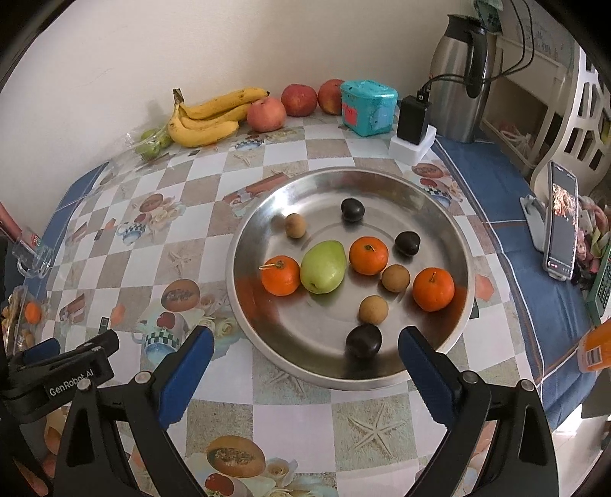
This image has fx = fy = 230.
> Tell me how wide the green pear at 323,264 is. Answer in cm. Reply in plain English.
The green pear at 323,264: about 3.9 cm.
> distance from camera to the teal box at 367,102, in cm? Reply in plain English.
It's 29.4 cm away.
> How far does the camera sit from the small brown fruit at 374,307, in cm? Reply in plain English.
Looks like 18.8 cm.
